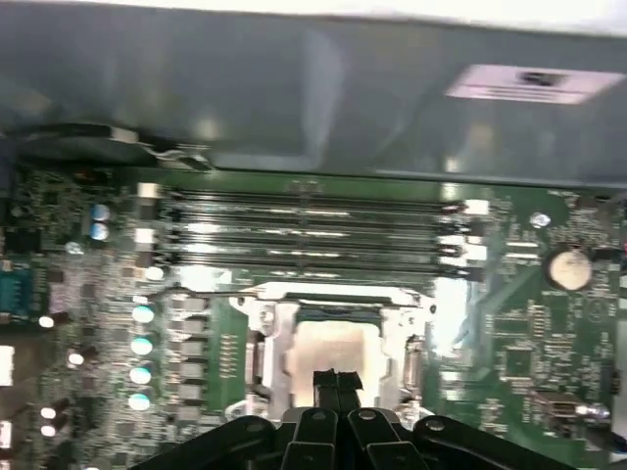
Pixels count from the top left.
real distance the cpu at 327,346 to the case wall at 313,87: 126 millimeters.
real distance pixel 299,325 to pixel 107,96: 123 millimeters.
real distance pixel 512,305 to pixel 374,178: 95 millimeters.
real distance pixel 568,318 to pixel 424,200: 96 millimeters.
